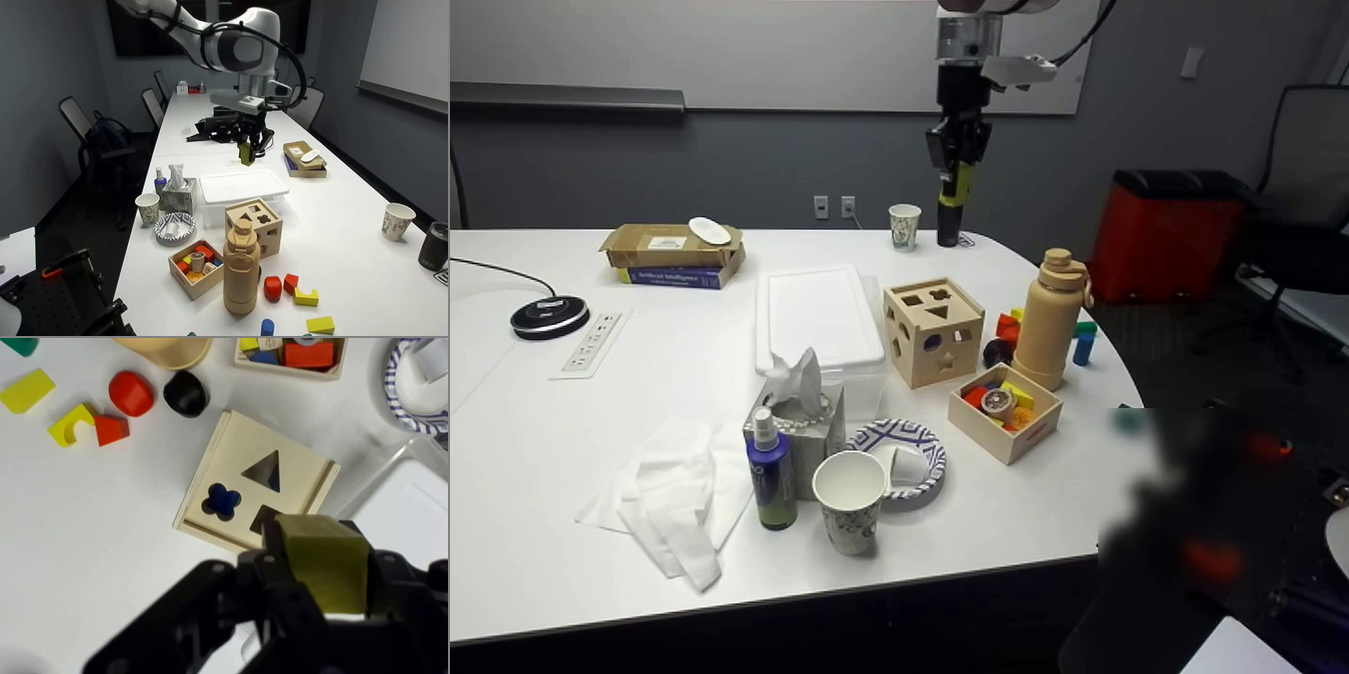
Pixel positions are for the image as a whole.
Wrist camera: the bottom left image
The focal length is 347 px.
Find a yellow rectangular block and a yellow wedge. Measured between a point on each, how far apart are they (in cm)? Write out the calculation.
Yellow rectangular block: pixel (331, 570), depth ≈ 13.3 cm
Yellow wedge: pixel (26, 390), depth ≈ 45.5 cm
Offset across the image ≈ 36.4 cm
Depth offset = 45.5 − 13.3 = 32.2 cm
Distance = √(offset across the image² + depth offset²) = √(36.4² + 32.2²) = 48.6 cm
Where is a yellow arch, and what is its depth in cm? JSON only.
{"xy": [71, 424], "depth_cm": 46.1}
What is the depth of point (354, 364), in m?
0.478
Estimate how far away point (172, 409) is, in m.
0.480
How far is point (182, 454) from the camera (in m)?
0.499
